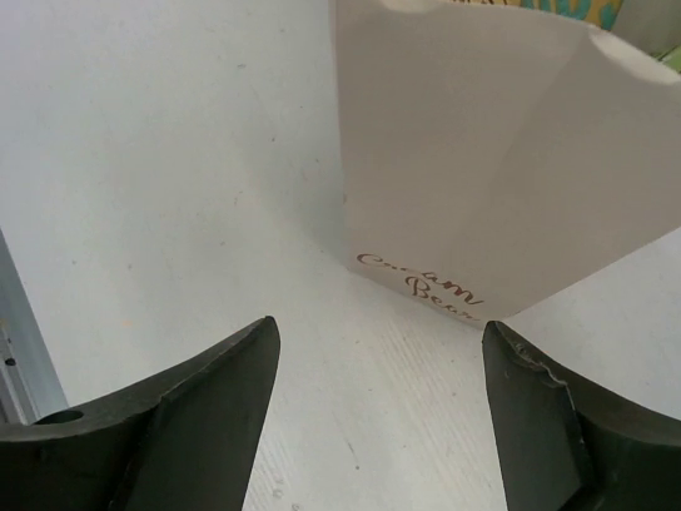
Work out how far the gripper fingertips are from the paper bag at column 521, row 148. (Unit: cm)
6.9 cm
